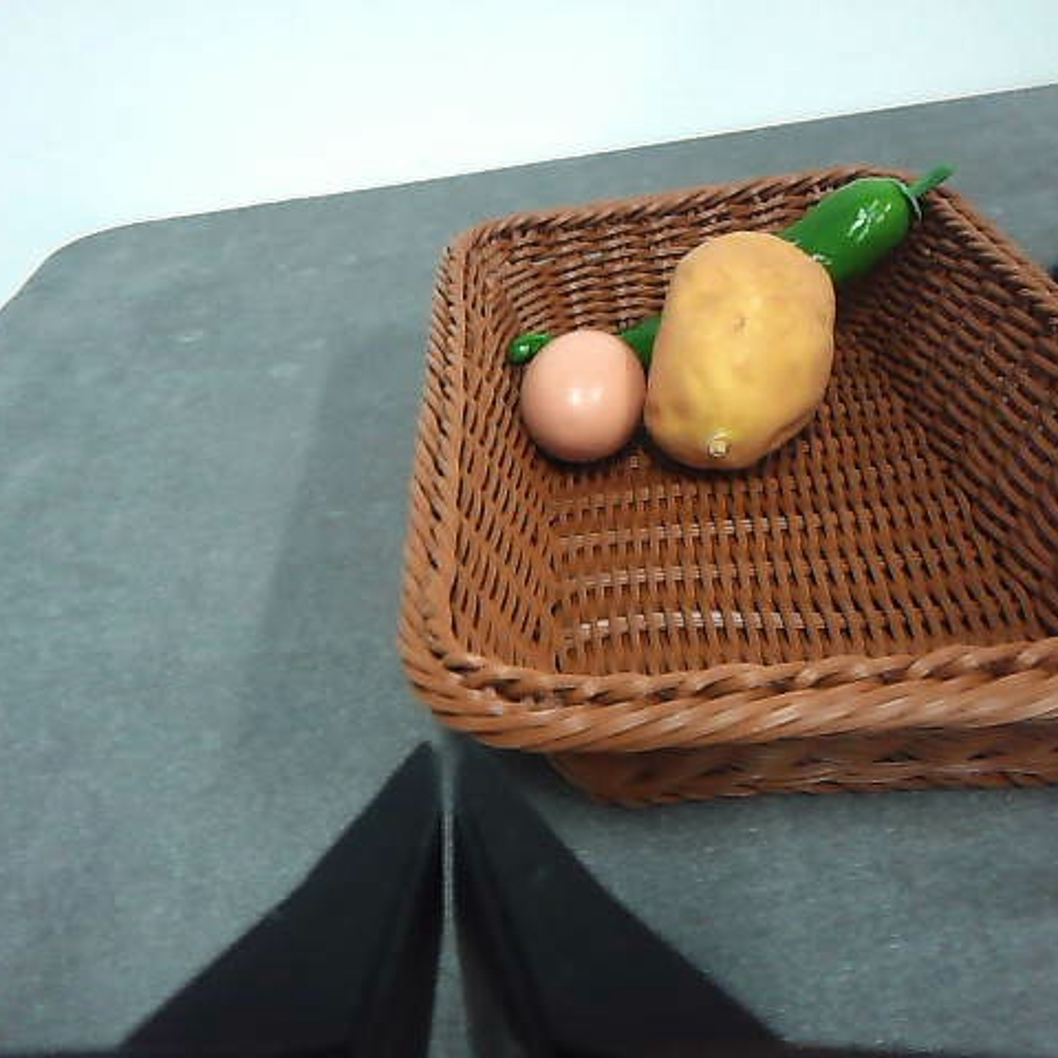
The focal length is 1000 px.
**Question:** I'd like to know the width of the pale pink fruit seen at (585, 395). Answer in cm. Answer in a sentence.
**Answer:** The estimated width of the pale pink fruit seen at (585, 395) is 4.2 centimetres.

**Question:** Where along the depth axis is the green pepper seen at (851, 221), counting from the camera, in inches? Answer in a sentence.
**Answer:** Along the camera's viewing axis, the green pepper seen at (851, 221) is 14.7 inches out.

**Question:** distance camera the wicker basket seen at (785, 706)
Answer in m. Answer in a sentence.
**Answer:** The range from the camera to the wicker basket seen at (785, 706) is 0.191 metres.

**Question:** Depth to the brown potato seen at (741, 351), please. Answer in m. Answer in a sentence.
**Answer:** In this image, the depth of the brown potato seen at (741, 351) is roughly 0.303 metres.

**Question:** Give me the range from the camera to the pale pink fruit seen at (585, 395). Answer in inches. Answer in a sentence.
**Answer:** Looking through the camera, the pale pink fruit seen at (585, 395) is about 13.2 inches away.

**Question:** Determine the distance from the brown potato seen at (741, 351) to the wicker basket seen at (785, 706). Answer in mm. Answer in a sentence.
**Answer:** The estimated distance from the wicker basket seen at (785, 706) to the brown potato seen at (741, 351) is 144 millimetres.

